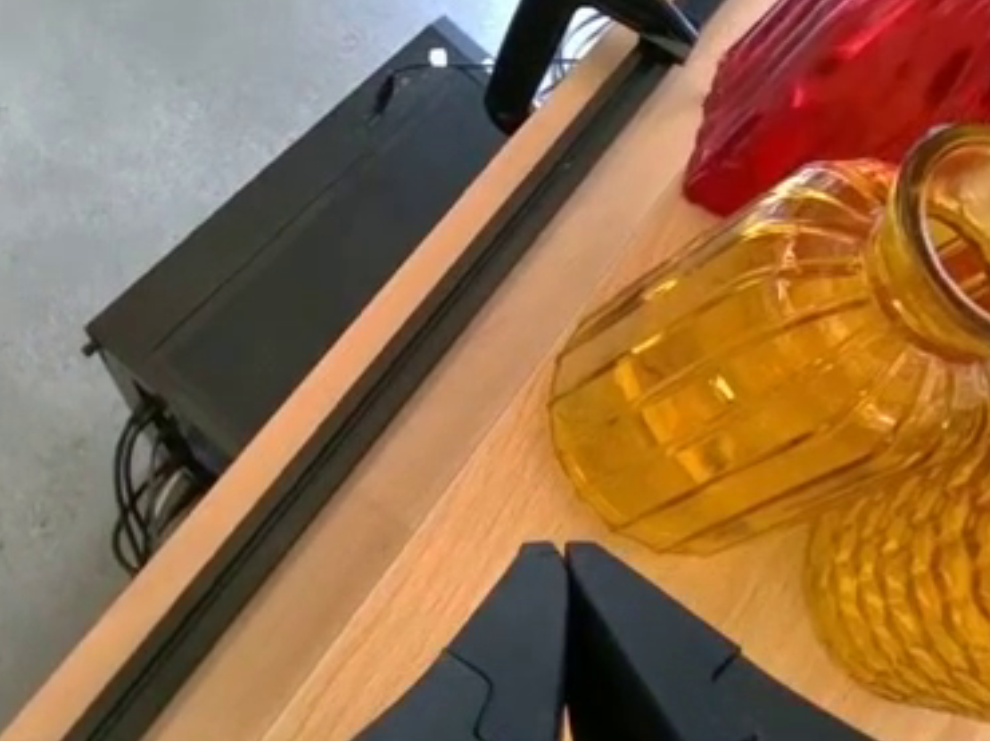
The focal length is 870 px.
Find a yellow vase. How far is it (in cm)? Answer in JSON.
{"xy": [798, 365], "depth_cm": 14.0}
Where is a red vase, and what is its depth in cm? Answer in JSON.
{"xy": [892, 52], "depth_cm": 18.8}
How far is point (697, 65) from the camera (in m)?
0.42
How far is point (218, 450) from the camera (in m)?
0.68
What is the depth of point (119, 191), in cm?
118.7
